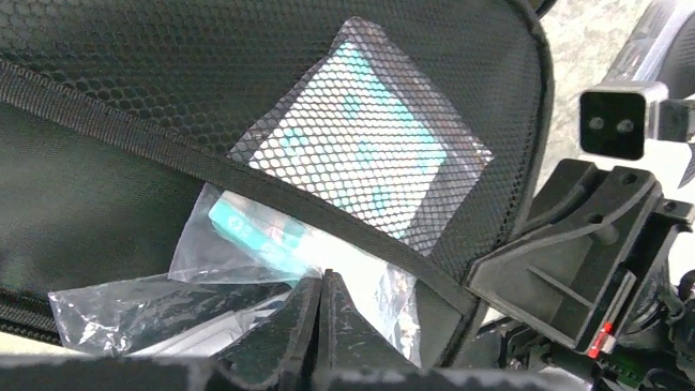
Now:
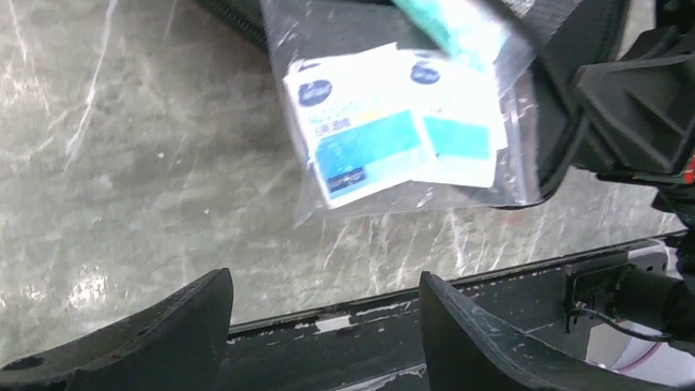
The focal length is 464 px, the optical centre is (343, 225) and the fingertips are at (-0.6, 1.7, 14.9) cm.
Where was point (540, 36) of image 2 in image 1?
[424, 249]
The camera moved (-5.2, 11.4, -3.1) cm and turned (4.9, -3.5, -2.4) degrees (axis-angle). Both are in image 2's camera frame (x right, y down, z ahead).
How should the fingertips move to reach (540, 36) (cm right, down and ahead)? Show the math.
Match in image 1: (424, 249)
Lens distortion: small
Without the rotation = (424, 249) rotated by (-4.9, 3.5, 2.4) degrees = (452, 294)
Shift in y = 294 - 36 = 258 px
Pixels from centre = 294 - 225 = 69 px
Depth = (focal length * move down - pixels from centre * move ahead) / shift = (464 * 11.4 - 69 * (-3.1)) / 258 = (5289.6 - (-213.9)) / 258 = 5503.5 / 258 = 21.3 cm
Right of the camera = (x - centre x) * depth / focal length = (540 - 343) * 21.3 / 464 = 9.0 cm
Down from the camera = (y - centre y) * depth / focal length = (36 - 225) * 21.3 / 464 = -8.7 cm
Offset = (right, down, depth) - fingertips = (9.0, -8.7, 21.3) - (-0.6, 1.7, 14.9) = (9.6, -10.4, 6.4) cm
Between the fingers? no
